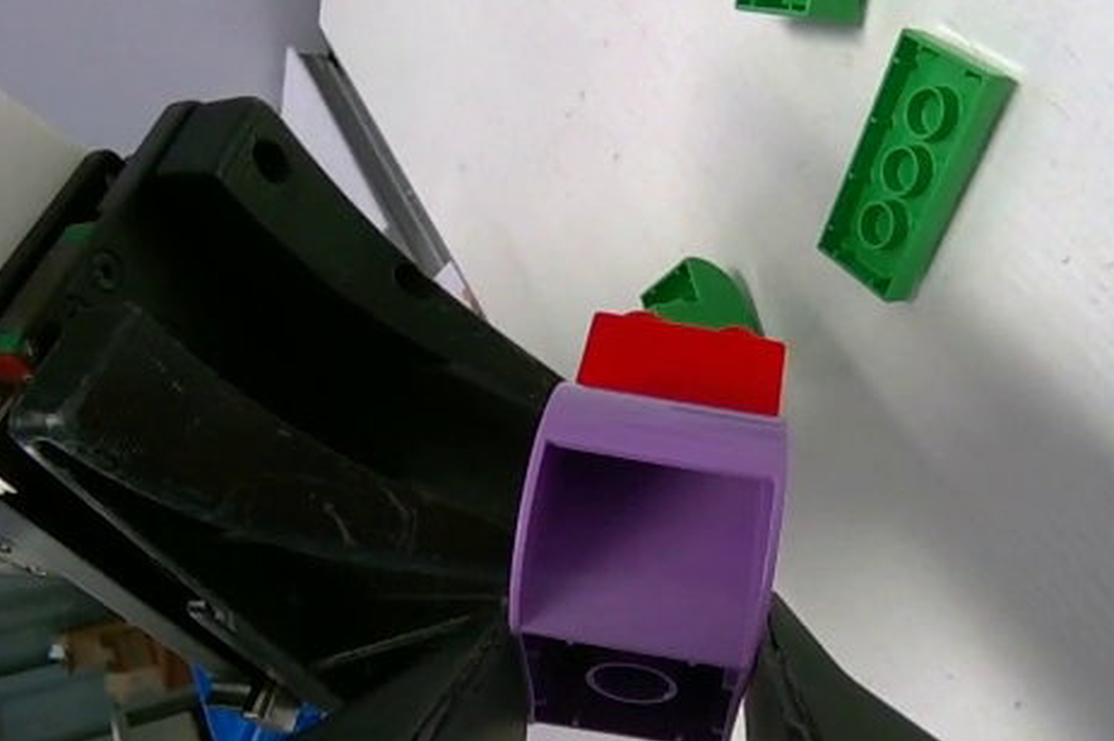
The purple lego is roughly 3.2 cm across.
